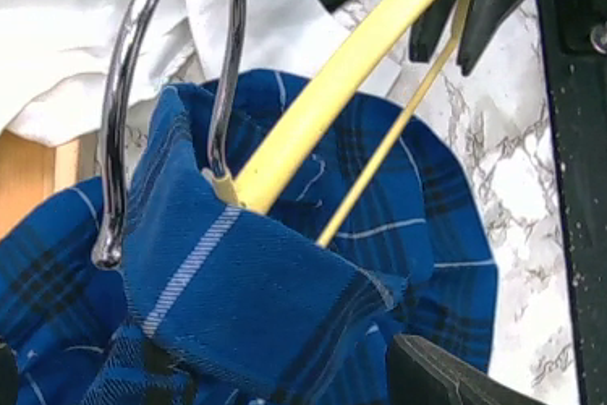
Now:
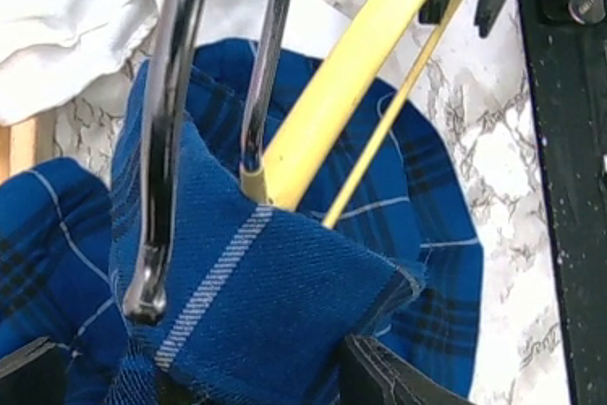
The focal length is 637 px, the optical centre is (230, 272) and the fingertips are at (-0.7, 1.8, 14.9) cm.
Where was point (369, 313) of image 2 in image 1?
[337, 308]
